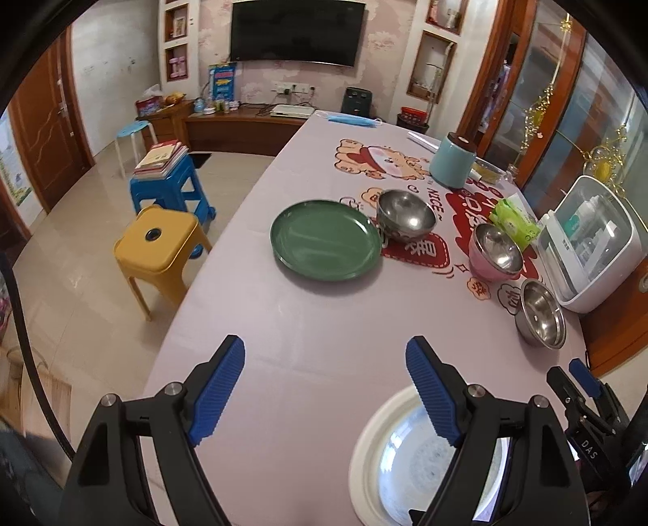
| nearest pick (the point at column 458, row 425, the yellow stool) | point at column 458, row 425 |
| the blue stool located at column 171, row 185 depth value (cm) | 93 |
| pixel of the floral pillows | not in this picture |
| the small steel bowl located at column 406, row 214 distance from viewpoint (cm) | 43 |
